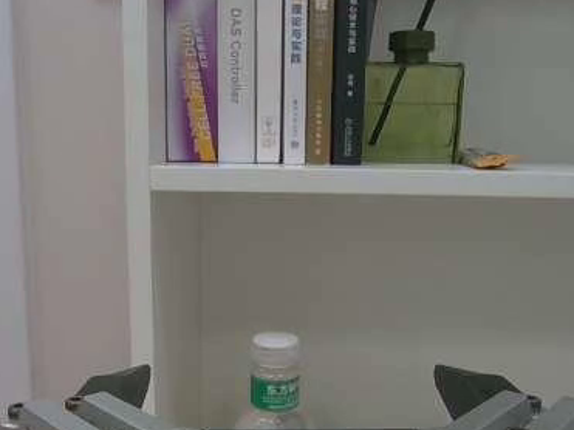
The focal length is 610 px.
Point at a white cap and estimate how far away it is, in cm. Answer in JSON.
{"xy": [276, 348], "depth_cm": 48.8}
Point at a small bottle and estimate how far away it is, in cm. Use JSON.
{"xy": [276, 382], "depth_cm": 49.1}
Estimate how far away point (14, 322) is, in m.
0.73
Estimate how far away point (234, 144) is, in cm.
49.9
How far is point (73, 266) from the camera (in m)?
0.72
